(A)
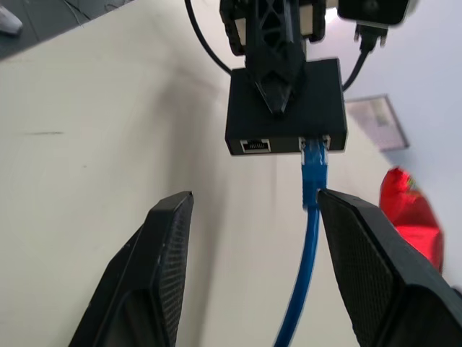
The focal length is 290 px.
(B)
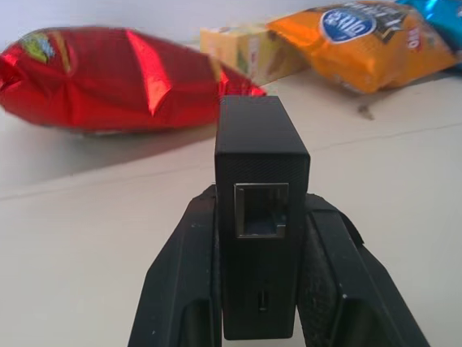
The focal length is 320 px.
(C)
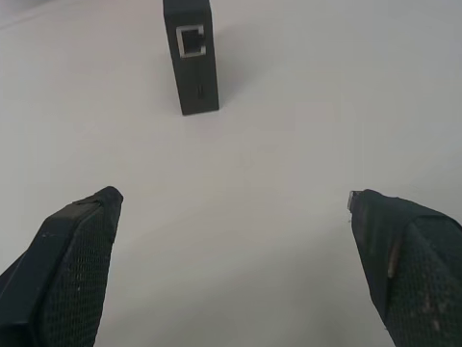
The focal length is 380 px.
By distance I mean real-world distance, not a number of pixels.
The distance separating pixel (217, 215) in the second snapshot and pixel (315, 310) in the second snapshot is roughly 0.03 m.
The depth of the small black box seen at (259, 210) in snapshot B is 0.07 m.
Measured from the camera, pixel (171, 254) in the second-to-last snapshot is 0.07 m away.
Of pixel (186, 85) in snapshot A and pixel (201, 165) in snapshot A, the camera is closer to pixel (201, 165) in snapshot A.
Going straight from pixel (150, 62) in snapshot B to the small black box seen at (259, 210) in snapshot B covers 0.19 m.
